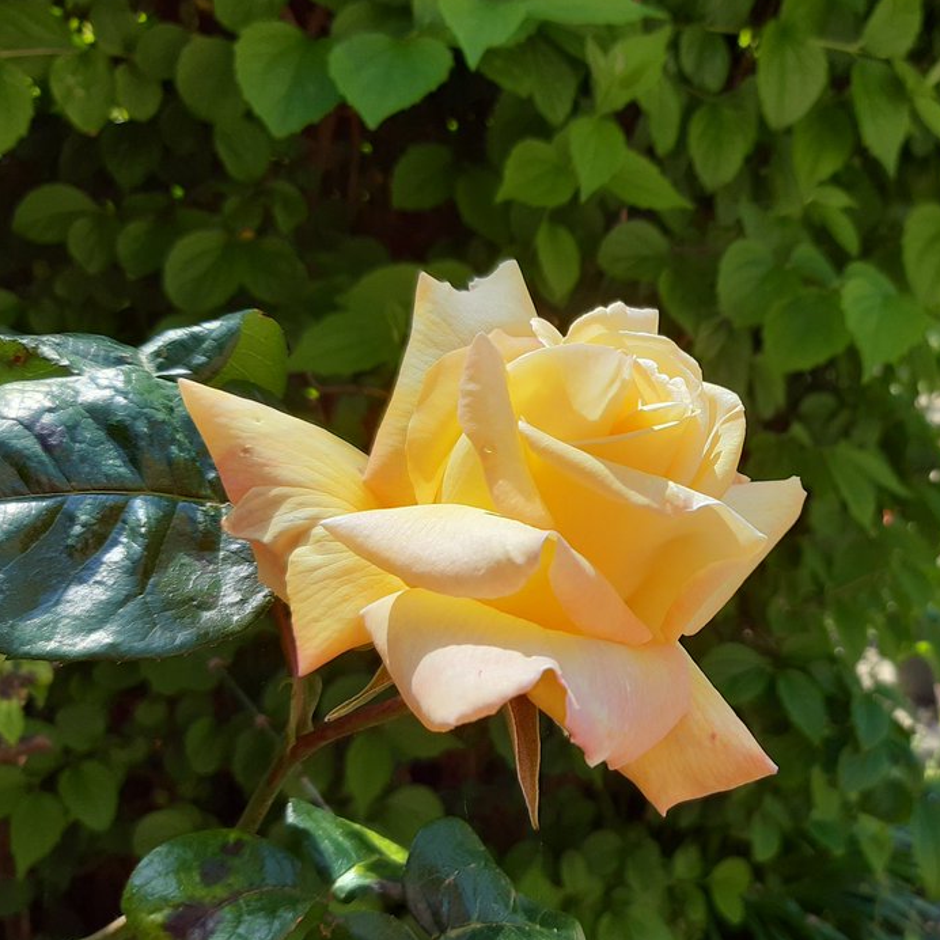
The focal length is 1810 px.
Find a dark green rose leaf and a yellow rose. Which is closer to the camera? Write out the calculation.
Dark green rose leaf: pixel (215, 908), depth ≈ 35.3 cm
Yellow rose: pixel (520, 531), depth ≈ 30.3 cm
Compare the depths: 30.3 < 35.3
Closer to the camera: yellow rose
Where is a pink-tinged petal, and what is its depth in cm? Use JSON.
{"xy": [491, 567], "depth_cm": 29.7}
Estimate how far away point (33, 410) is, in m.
0.35
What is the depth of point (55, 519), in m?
0.34
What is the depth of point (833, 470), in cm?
95.8
